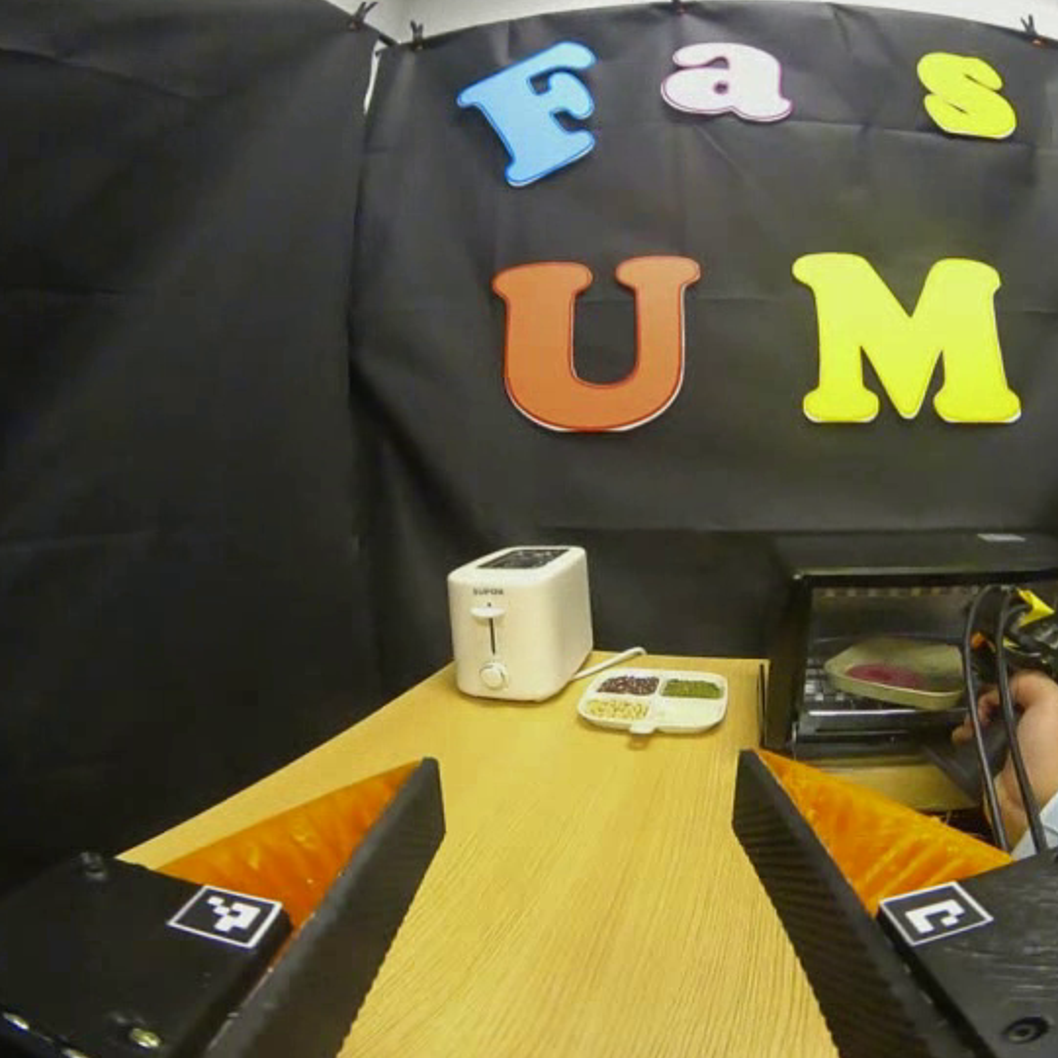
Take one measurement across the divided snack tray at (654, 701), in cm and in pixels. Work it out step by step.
Actual span ≈ 15.0 cm
Opposite edges: (577, 703), (726, 703)
Span in the image = 726 - 577 = 149 px
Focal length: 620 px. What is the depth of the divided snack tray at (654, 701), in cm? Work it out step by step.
Distance = focal length × actual span / span in the image = 620 × 15.0 / 149 = 62.4 cm
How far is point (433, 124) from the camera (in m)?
0.895
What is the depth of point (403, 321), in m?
0.892
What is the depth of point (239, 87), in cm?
63.6
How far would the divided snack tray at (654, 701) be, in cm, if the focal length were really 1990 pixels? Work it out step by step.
Distance = focal length × actual span / span in the image = 1990 × 15.0 / 149 = 200.3 cm
